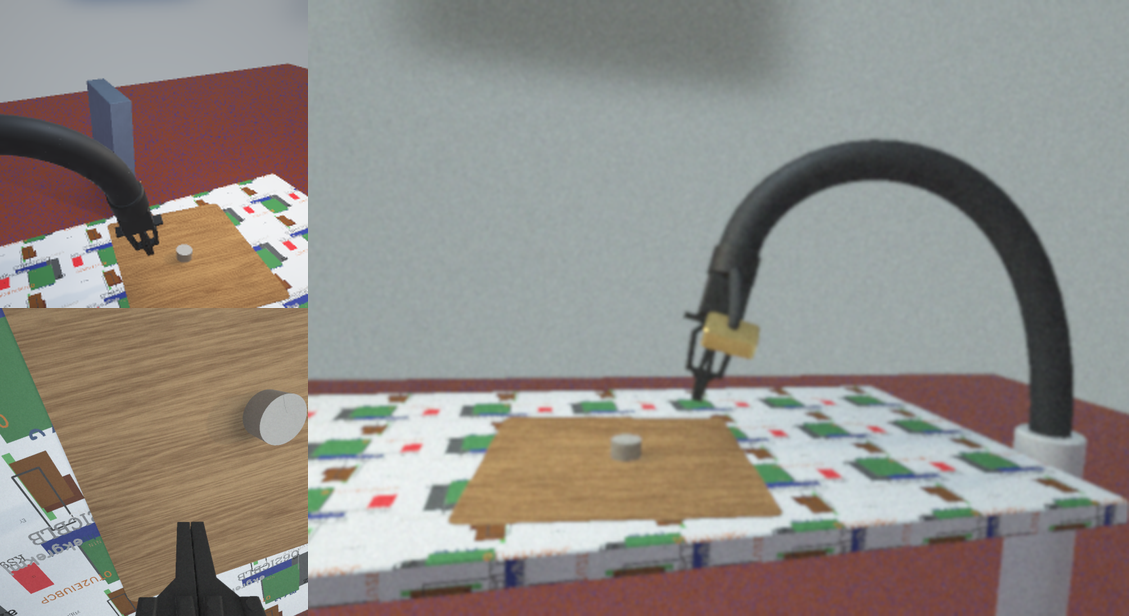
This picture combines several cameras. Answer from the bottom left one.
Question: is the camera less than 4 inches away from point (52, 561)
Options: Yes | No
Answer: No

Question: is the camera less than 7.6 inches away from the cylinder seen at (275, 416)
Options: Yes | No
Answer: Yes

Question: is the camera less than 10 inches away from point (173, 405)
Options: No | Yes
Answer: Yes

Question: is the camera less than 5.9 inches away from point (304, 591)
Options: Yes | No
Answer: No

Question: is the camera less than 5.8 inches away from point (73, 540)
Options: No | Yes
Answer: No

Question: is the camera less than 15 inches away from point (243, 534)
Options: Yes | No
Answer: Yes

